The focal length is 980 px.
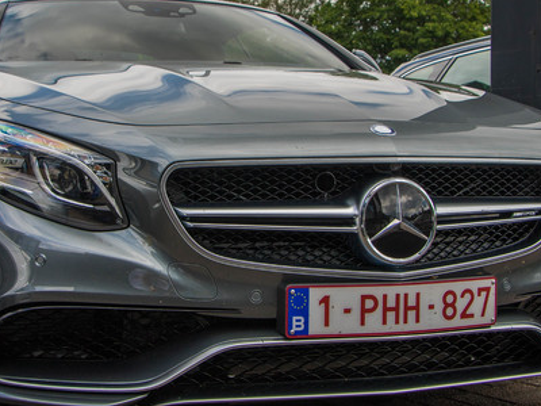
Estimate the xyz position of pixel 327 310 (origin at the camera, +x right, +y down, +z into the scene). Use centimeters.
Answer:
(15, 28, 255)

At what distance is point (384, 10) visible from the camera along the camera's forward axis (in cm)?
4050

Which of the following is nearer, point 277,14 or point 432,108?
point 432,108

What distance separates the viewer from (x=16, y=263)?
247 centimetres

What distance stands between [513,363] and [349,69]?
1.59 meters

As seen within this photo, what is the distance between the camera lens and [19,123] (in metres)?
2.70

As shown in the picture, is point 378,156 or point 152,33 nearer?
point 378,156

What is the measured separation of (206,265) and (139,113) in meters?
0.52

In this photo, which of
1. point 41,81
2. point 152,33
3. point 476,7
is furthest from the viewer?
point 476,7

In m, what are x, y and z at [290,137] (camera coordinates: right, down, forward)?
(0.05, -0.18, 2.65)

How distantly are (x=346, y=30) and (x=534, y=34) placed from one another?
122 feet

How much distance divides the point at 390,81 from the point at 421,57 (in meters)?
3.97

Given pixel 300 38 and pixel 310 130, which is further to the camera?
pixel 300 38

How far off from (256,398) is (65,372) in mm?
493

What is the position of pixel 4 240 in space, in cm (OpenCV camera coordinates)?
(-69, 10, 251)

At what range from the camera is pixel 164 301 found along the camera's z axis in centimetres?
246

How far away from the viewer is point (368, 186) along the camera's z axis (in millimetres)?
2646

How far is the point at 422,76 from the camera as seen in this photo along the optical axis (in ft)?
22.9

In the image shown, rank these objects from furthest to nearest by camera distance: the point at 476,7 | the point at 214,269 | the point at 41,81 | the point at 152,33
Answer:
1. the point at 476,7
2. the point at 152,33
3. the point at 41,81
4. the point at 214,269

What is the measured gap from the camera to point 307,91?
10.2 ft

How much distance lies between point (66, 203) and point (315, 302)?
69 cm

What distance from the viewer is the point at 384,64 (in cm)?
4145

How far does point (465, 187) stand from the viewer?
2.84m
